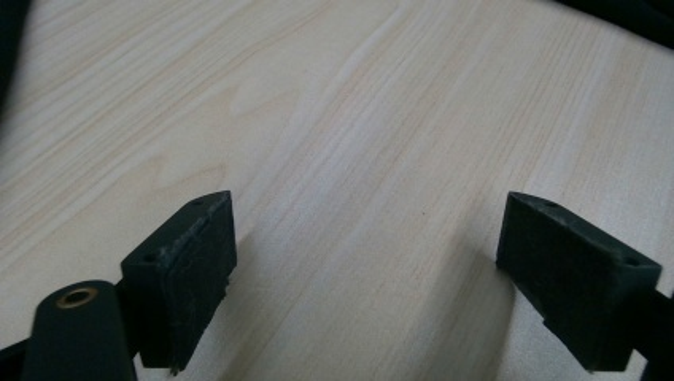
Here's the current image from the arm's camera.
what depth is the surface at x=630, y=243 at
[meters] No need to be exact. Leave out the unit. 0.11
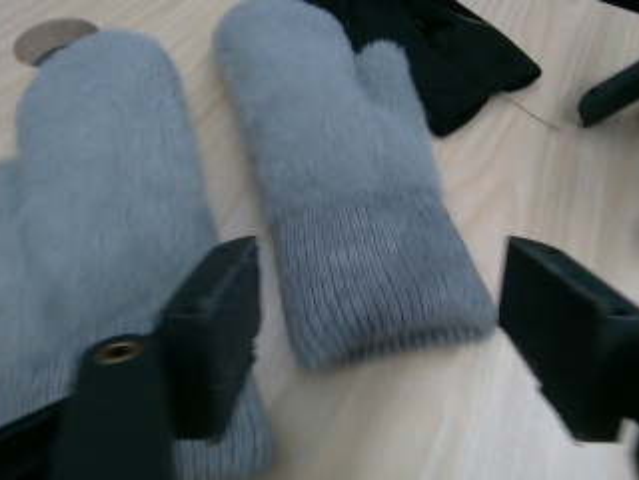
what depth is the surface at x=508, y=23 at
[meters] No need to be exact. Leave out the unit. 0.31
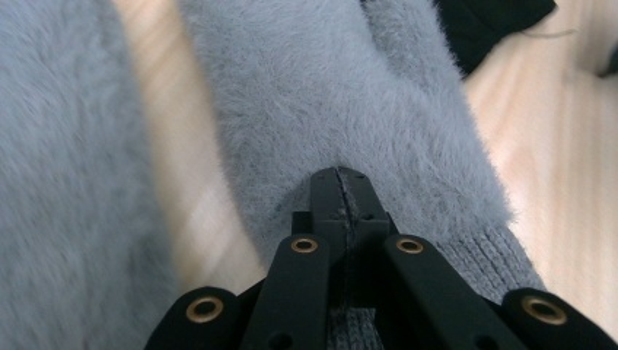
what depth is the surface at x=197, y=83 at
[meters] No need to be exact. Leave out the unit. 0.14
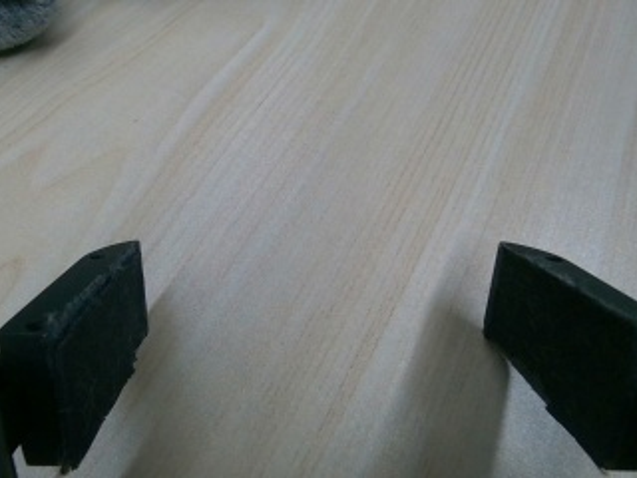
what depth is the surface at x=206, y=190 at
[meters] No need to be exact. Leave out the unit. 0.12
